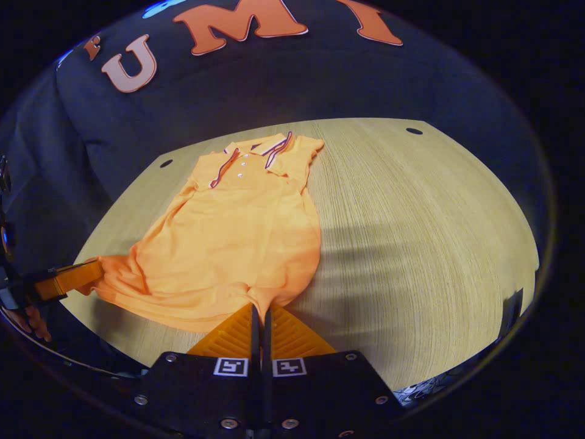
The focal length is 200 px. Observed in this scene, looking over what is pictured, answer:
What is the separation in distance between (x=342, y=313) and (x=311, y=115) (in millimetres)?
633

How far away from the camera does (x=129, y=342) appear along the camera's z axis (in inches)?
5.28

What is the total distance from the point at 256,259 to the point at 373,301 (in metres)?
0.141

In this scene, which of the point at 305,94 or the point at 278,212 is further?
the point at 305,94

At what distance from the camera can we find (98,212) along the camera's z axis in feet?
1.874

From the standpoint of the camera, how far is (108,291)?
0.510 ft

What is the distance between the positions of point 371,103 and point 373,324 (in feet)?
2.220

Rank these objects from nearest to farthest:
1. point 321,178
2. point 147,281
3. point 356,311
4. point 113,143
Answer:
point 356,311 < point 147,281 < point 321,178 < point 113,143

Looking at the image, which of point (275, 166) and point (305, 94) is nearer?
point (275, 166)

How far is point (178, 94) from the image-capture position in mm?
447

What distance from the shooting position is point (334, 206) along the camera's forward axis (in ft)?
0.888

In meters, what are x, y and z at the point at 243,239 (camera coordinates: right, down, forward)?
(-0.063, 0.030, 0.244)

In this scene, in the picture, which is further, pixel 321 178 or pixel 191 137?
pixel 191 137

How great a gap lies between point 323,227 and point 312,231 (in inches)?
0.70

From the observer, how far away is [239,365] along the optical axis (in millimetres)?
60

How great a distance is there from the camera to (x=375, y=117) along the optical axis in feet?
1.811

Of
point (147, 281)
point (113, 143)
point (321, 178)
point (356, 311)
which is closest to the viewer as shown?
point (356, 311)

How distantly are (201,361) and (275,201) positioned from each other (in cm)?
25.1

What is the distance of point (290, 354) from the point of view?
0.079 meters

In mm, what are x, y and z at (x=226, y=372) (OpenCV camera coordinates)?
(-23, 72, 54)

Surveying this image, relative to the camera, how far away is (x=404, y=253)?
0.199 metres

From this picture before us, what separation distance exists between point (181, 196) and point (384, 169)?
386 millimetres

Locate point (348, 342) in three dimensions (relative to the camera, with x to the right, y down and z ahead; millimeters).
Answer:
(58, 125, 142)
